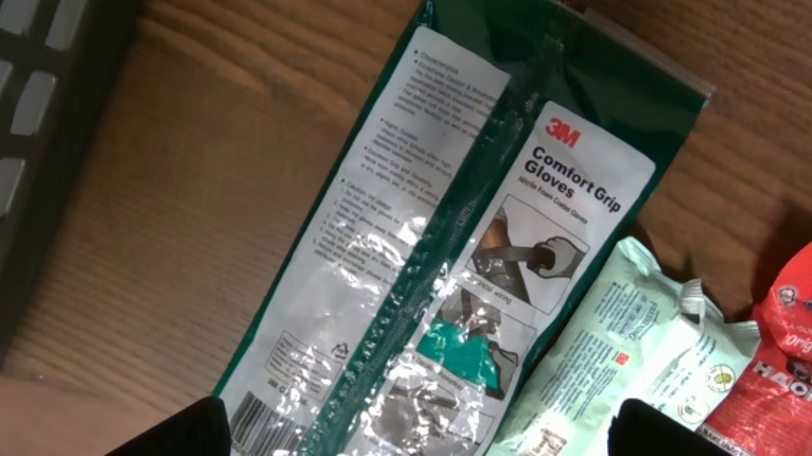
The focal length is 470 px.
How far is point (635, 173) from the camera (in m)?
0.216
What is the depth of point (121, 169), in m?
0.238
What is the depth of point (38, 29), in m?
0.166
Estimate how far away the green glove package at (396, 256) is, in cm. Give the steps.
Physical size: about 12.8 cm
Endpoints: (315, 206), (544, 346)
Size in the image = sqrt((544 - 315)^2 + (346 - 206)^2) = 268 px
Depth = focal length * physical size / size in the image = 470 * 12.8 / 268 = 22.4 cm
